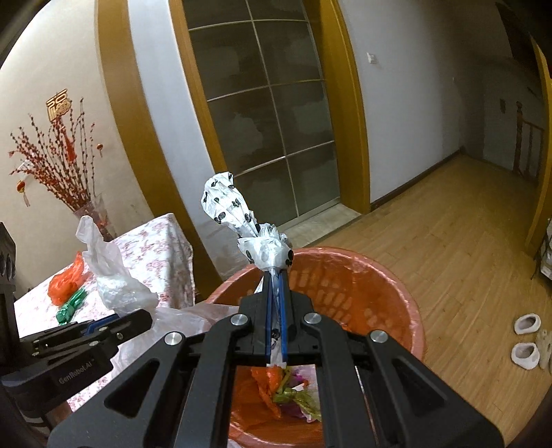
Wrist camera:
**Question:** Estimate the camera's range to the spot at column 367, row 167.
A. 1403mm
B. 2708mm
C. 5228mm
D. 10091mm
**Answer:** A.

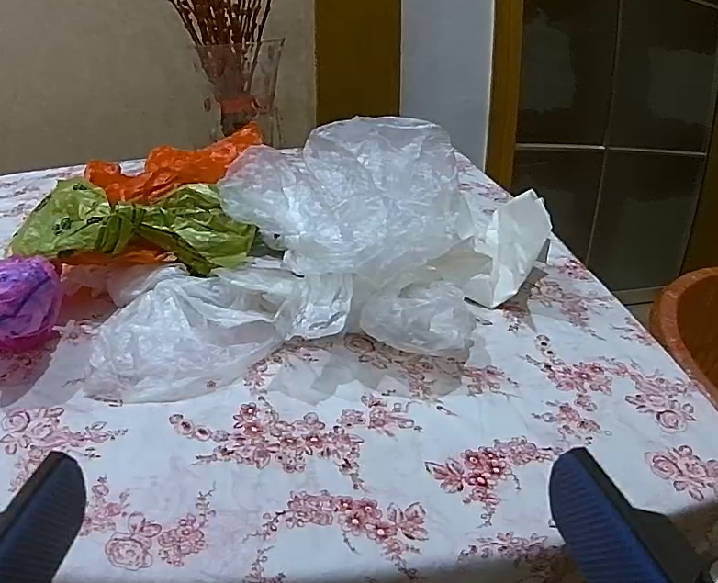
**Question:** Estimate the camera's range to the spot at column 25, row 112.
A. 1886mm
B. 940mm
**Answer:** B.

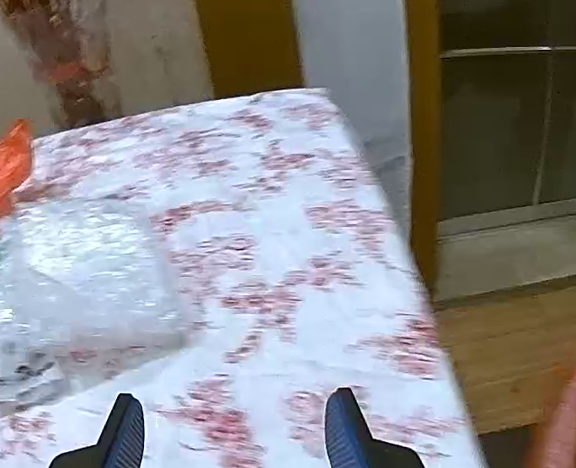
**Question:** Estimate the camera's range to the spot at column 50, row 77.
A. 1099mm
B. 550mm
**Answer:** B.

